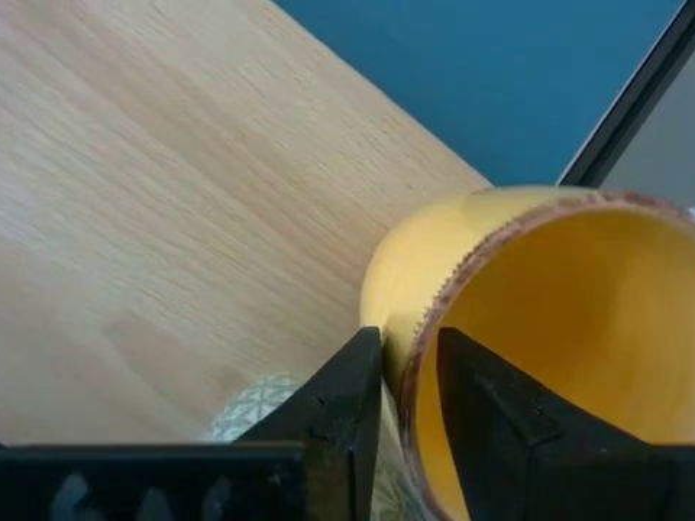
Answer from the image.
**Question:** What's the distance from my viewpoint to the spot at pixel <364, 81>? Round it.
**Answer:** The depth is 18 cm.

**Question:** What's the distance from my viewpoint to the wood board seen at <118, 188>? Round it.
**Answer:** The depth is 17 cm.

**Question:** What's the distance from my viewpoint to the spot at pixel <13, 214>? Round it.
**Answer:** The depth is 17 cm.

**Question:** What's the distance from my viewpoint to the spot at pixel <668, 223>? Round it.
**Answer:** The depth is 11 cm.

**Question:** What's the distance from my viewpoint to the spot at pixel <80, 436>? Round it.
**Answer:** The depth is 19 cm.

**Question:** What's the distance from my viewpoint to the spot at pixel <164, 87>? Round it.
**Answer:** The depth is 17 cm.

